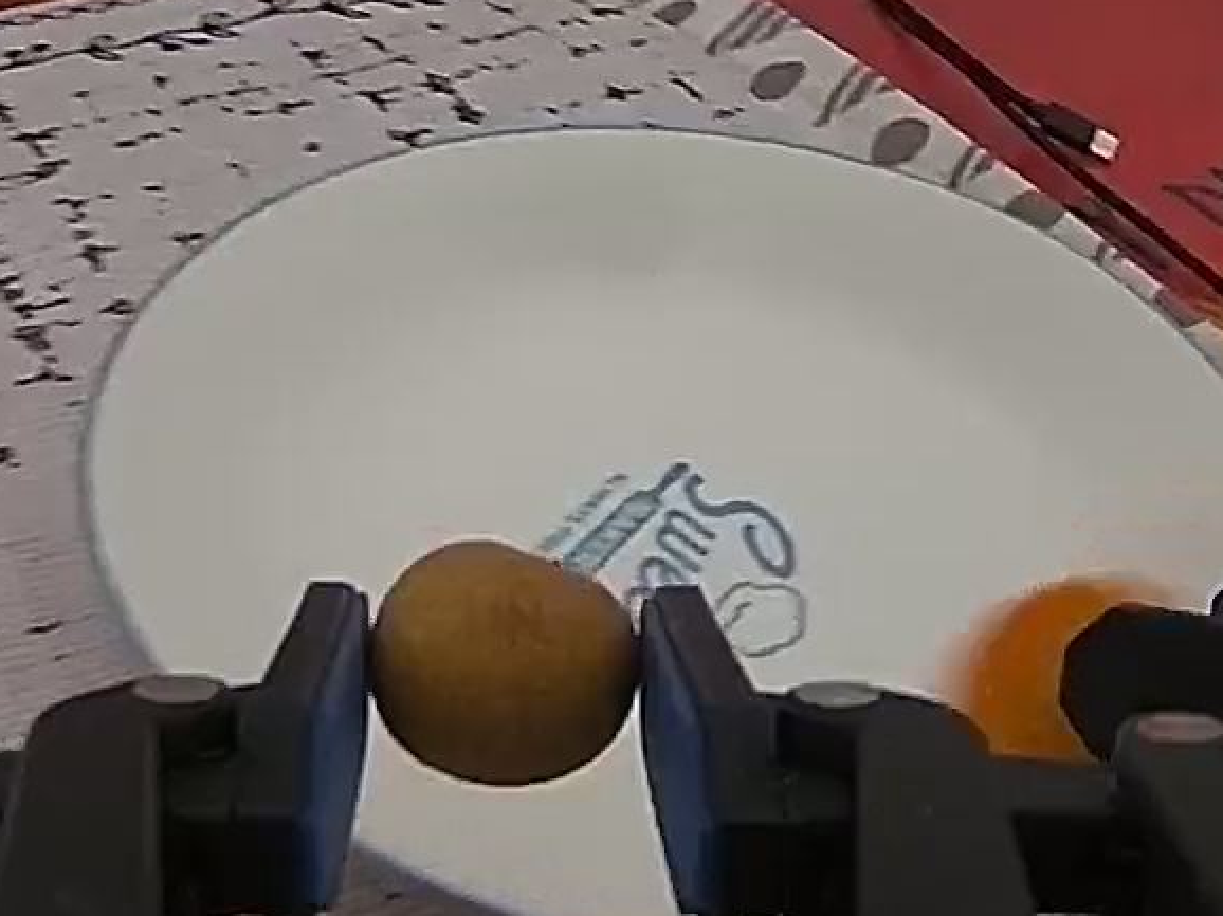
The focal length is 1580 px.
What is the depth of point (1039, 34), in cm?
51.8
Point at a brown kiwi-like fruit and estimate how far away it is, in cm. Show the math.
Pixel: (500, 667)
Edge pixels: (460, 776), (541, 558)
Size in the image = √((541 - 460)² + (776 - 558)²) = 233 px
Physical size ≈ 2.1 cm
Distance from the camera = focal length · physical size / size in the image = 1580 · 2.1 / 233 = 14.2 cm
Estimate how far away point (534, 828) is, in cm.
22.1
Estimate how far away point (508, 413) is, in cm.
30.0
